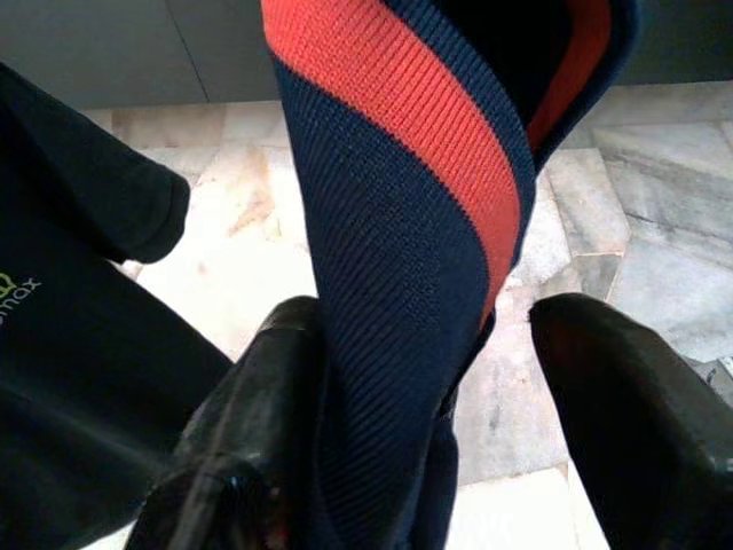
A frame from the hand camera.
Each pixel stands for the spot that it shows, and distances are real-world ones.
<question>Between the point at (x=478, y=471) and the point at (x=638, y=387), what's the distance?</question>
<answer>76 centimetres</answer>
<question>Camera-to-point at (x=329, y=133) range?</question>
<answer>6 centimetres</answer>
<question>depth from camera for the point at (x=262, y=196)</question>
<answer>102 centimetres</answer>
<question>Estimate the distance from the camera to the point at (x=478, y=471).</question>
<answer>75 centimetres</answer>
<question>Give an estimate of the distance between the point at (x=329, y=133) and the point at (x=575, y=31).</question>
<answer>4 centimetres</answer>
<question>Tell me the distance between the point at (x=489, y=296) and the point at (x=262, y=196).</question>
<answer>99 centimetres</answer>
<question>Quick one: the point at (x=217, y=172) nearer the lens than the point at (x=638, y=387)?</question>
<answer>No</answer>
